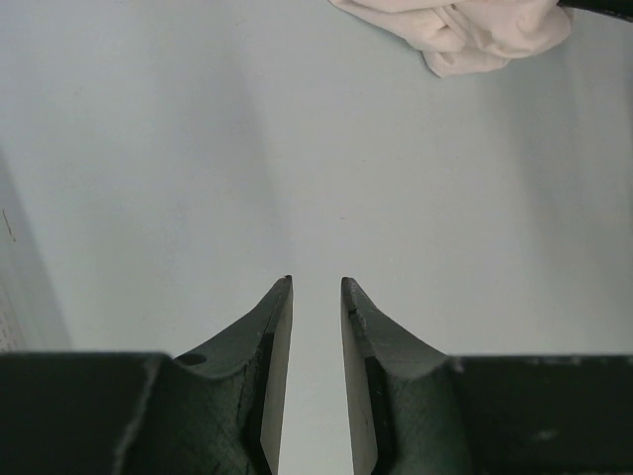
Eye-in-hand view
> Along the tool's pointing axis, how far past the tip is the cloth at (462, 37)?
254 mm.
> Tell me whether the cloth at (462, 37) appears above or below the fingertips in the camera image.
Above.
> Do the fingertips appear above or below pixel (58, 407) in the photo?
Above.
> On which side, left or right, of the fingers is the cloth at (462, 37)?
Right.
